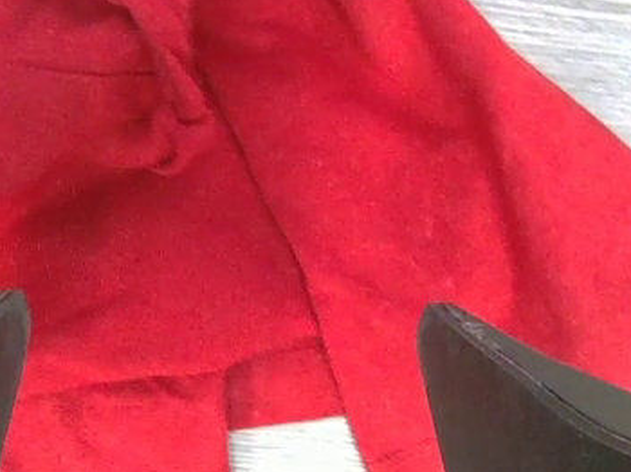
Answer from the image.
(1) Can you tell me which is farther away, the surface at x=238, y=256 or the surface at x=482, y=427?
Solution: The surface at x=238, y=256
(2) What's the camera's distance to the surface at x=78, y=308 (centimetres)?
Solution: Approximately 22.0 centimetres
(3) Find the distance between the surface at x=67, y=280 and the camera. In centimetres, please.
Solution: Approximately 22.0 centimetres
